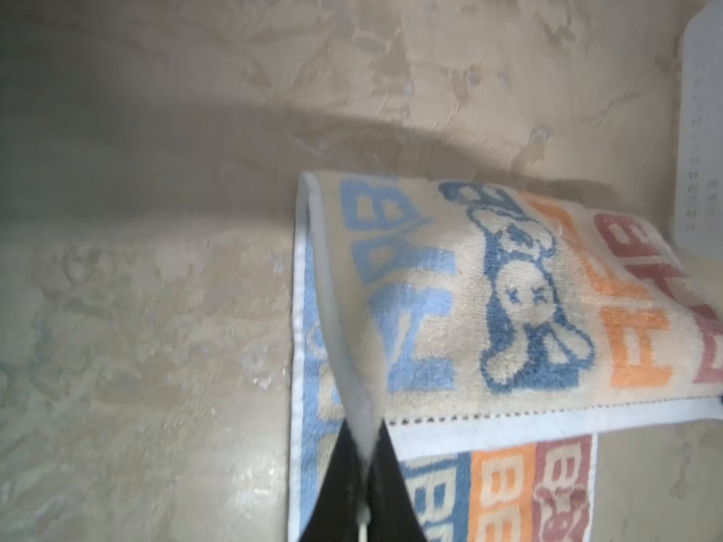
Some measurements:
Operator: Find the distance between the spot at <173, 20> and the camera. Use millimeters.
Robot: 154mm
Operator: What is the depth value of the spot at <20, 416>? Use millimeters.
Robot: 145mm
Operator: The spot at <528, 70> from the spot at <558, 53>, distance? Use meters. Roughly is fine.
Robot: 0.04m
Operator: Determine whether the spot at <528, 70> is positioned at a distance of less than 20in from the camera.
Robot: Yep
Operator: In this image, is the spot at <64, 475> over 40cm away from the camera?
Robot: Nope
